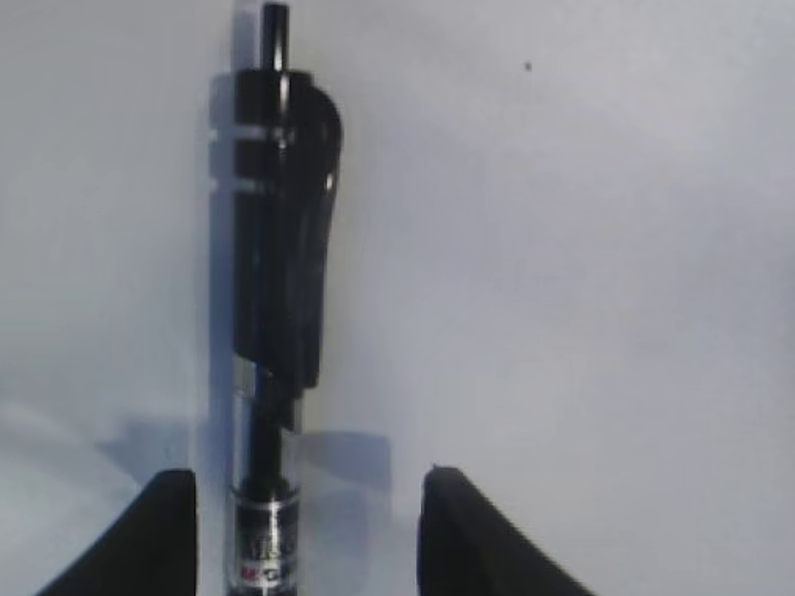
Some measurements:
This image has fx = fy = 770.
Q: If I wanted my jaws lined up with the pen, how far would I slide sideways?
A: 0.3 cm to the left
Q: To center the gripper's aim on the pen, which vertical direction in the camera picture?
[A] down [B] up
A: [B] up
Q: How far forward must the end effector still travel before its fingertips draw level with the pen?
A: 0.8 cm
